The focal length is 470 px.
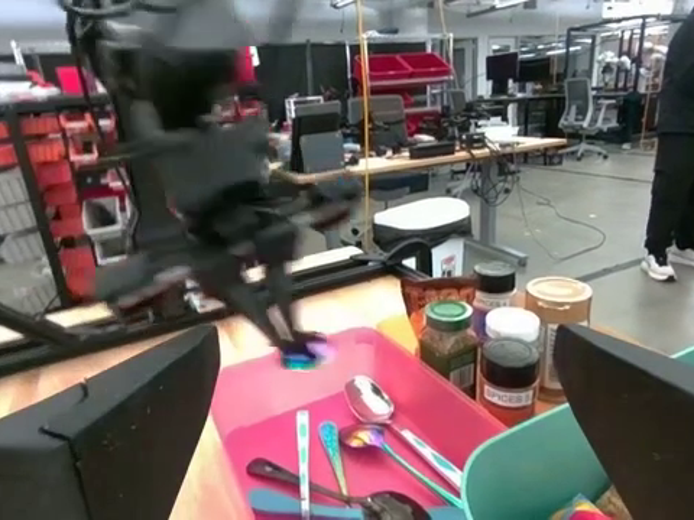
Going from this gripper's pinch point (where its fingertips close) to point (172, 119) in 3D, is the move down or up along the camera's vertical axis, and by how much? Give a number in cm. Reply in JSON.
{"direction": "up", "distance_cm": 10.5}

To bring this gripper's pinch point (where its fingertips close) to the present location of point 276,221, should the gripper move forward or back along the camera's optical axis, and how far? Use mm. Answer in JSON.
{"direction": "forward", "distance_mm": 200}

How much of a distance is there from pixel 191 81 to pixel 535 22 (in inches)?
233.99

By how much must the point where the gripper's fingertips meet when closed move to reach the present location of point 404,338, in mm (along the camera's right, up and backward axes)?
(52, -65, -391)

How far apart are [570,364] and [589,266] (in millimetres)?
3199

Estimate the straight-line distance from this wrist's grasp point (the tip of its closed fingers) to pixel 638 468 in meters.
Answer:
0.05

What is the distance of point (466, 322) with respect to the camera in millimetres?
432

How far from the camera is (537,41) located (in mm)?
5237

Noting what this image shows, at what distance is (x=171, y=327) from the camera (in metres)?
0.68

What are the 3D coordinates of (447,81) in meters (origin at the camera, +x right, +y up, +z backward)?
(1.110, 1.973, -5.205)

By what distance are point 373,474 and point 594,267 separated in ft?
9.64

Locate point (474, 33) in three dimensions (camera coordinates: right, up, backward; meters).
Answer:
(1.427, 2.524, -5.250)

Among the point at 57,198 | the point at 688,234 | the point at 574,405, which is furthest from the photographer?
the point at 688,234

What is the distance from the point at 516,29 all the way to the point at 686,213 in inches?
138.84

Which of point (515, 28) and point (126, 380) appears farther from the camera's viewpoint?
point (515, 28)

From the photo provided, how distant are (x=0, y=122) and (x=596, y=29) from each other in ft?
18.20

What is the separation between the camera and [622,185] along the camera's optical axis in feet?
15.60

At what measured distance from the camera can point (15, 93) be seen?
2212mm

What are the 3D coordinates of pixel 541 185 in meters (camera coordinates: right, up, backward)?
(2.043, 0.781, -4.952)

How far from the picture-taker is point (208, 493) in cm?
39.1

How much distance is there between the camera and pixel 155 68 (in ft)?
0.87

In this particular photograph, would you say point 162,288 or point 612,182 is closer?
point 162,288

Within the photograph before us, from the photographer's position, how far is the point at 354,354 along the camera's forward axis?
1.671 feet

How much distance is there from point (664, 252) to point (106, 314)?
9.350 ft

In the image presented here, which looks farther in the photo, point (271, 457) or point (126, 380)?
point (271, 457)

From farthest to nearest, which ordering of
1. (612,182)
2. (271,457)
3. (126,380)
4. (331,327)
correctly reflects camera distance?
1. (612,182)
2. (331,327)
3. (271,457)
4. (126,380)

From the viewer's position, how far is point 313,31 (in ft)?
16.61
